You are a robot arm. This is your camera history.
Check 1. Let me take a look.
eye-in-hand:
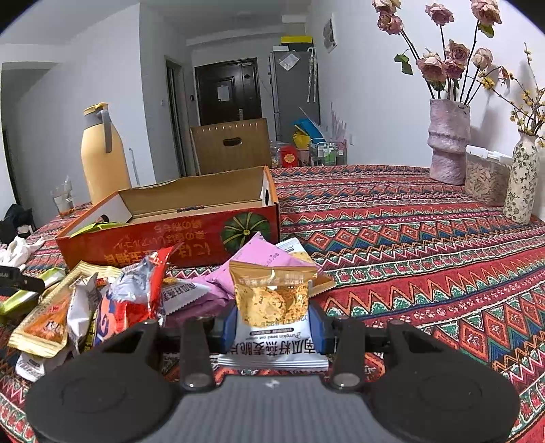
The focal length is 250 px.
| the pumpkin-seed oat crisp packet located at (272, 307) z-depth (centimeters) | 12.5 |
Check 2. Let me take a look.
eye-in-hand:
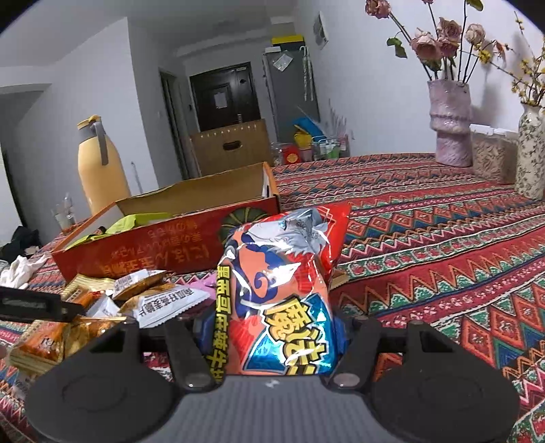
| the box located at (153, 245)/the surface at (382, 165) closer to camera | box located at (153, 245) |
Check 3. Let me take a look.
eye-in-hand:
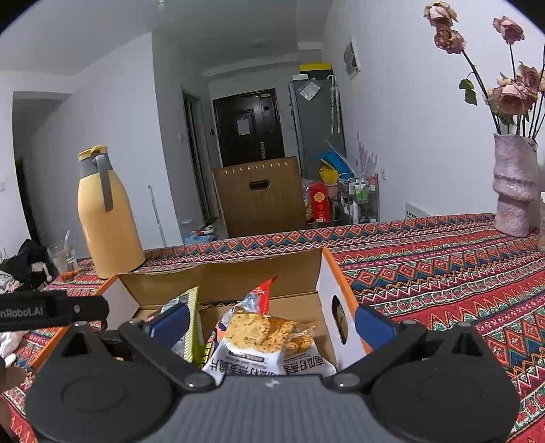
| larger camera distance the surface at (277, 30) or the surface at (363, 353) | surface at (277, 30) |
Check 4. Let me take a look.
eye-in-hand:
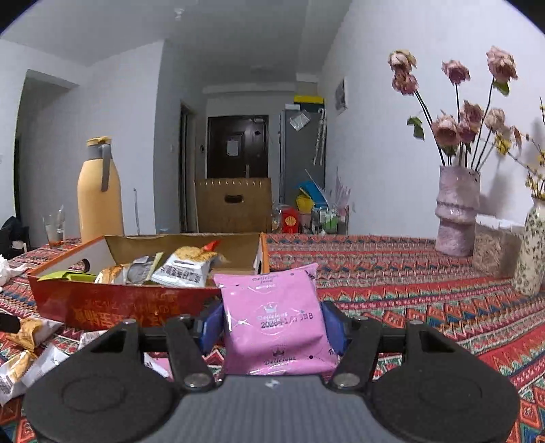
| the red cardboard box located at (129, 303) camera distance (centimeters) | 22.7 |
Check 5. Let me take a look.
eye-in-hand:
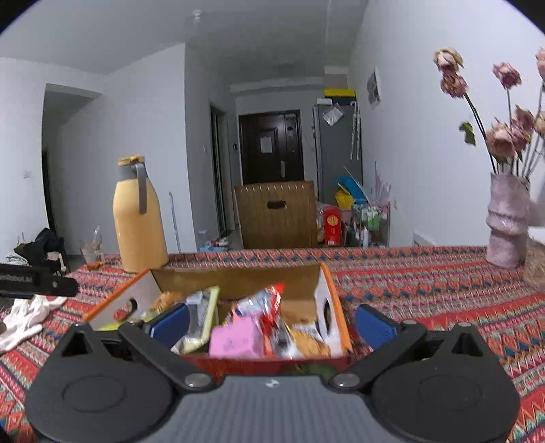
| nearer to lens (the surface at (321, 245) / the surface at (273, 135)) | surface at (321, 245) |
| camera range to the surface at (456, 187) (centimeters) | 89.0 |
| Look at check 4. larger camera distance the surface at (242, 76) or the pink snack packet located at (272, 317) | surface at (242, 76) |
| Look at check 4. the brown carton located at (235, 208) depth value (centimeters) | 123.6 |
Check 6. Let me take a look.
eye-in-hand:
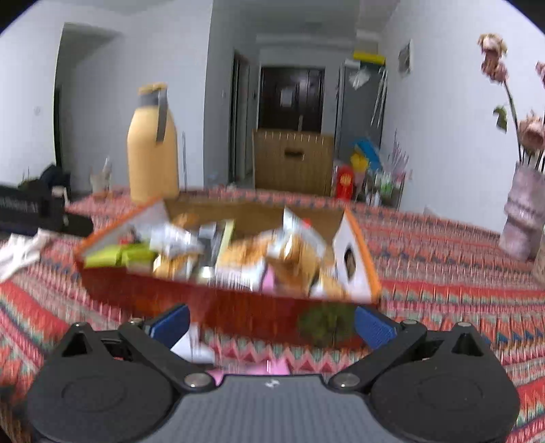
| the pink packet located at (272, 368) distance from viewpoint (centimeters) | 19.5 |
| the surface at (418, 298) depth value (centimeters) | 30.1 |
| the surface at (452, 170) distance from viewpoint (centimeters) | 103.4 |
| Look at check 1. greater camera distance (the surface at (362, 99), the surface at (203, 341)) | surface at (362, 99) |
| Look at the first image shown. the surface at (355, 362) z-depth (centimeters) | 6.3 |
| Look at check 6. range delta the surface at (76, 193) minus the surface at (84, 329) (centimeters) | 310.7 |
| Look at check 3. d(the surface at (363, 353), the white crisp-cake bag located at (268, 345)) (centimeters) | 7.0 |
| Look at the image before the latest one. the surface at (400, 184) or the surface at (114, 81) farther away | surface at (114, 81) |
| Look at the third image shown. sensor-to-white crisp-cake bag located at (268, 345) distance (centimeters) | 16.0 |
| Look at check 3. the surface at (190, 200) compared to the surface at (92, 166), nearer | surface at (92, 166) |
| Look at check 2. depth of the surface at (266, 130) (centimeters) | 119.8 |
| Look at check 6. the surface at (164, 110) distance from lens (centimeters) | 47.9 |
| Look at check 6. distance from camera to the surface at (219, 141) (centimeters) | 304.4 |
